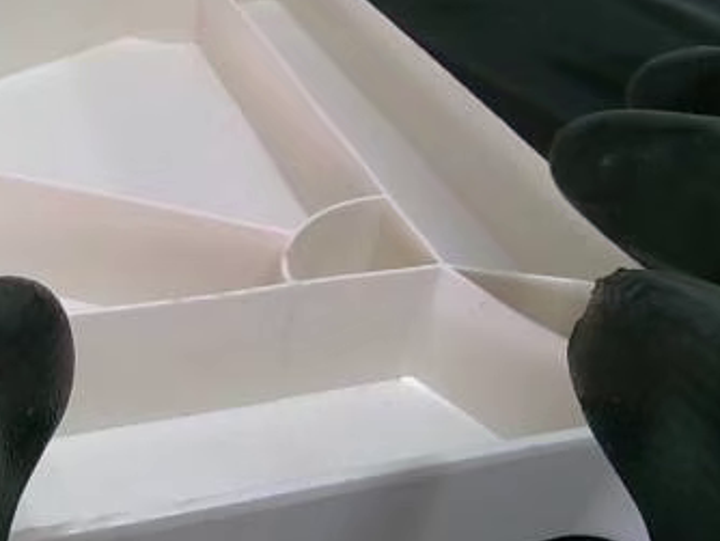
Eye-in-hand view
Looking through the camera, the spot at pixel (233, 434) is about 18cm away.
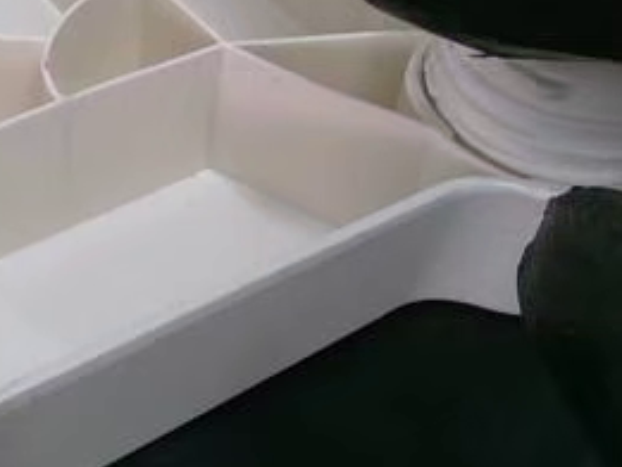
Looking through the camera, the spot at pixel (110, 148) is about 17cm away.
